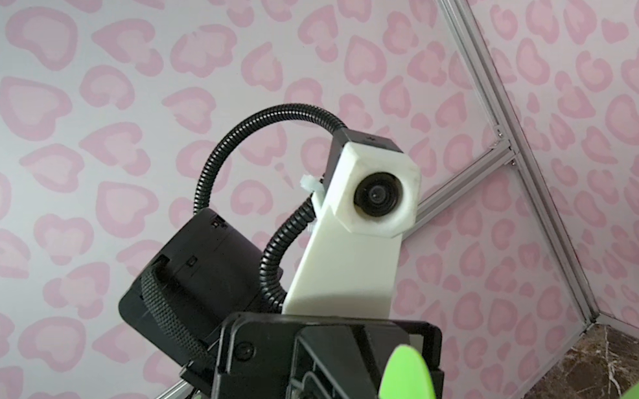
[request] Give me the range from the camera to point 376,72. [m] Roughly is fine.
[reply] Estimated at 0.73 m.
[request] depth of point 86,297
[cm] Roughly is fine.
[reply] Depth: 69 cm.
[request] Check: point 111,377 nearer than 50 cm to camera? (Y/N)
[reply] N.
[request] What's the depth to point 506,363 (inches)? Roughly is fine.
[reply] Estimated at 32 in.
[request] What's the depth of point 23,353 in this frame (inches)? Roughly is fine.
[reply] 27 in from the camera.
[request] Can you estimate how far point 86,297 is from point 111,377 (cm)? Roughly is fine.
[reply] roughly 11 cm
